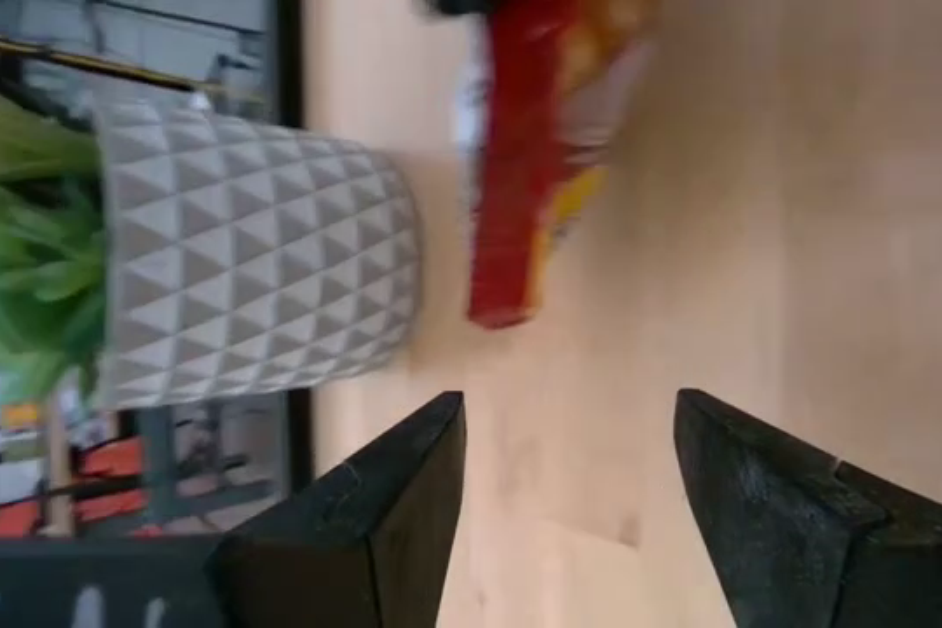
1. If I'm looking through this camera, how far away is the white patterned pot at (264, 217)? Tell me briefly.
220 millimetres, roughly.
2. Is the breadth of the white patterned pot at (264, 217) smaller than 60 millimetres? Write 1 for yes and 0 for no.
0
